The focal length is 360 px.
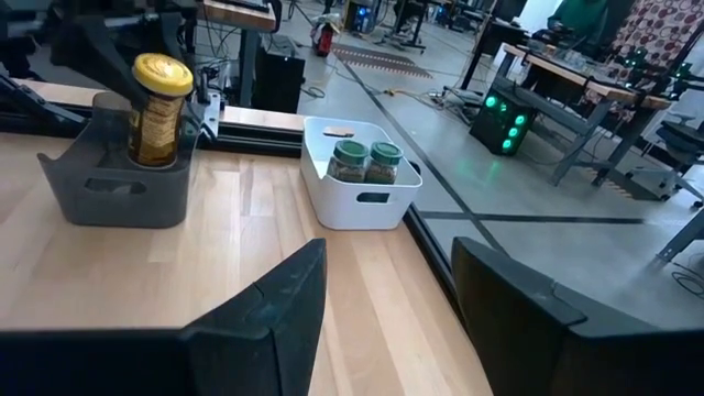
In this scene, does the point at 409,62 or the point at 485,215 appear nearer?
the point at 485,215

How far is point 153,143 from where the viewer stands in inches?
13.99

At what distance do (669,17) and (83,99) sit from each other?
4240 mm

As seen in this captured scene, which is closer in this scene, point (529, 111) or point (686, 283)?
point (686, 283)

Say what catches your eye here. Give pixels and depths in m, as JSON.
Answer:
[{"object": "yellow-lidded jar", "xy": [157, 105], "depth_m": 0.329}, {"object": "dark tray", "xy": [116, 175], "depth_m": 0.357}]

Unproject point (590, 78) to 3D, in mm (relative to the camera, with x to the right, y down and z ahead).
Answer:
(1955, -992, 2905)

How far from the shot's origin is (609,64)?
3228 millimetres

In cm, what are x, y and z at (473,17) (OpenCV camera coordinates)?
(196.8, -294.0, 572.7)

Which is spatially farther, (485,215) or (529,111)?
(529,111)

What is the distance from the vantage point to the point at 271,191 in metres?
0.530

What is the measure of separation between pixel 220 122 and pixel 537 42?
12.497 feet

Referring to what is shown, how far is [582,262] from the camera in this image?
2.214 meters

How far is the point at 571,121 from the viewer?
3061mm

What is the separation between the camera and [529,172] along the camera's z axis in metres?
3.256

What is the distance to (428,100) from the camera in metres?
4.336

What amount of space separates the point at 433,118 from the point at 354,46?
220.5 centimetres

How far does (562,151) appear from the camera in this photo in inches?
137.76

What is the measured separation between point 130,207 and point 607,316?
0.431 m
